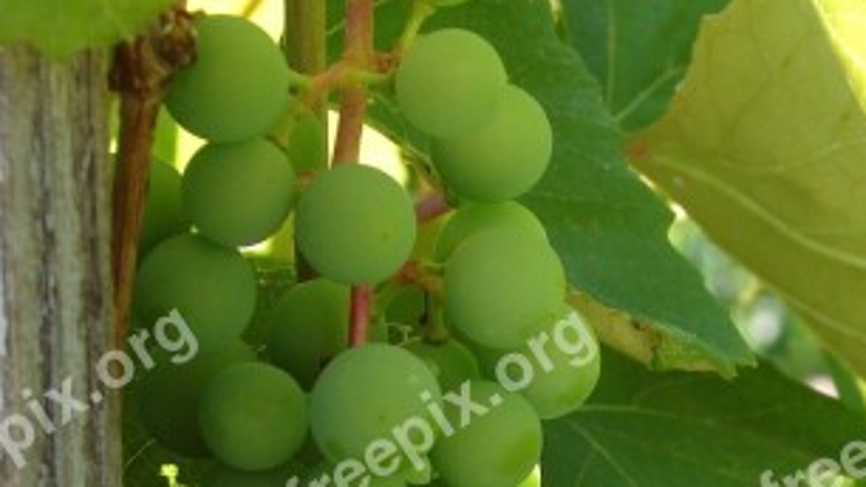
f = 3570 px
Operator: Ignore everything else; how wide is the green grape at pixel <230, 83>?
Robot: about 0.013m
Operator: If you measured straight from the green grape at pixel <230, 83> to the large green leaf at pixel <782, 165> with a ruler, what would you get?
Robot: about 0.146m
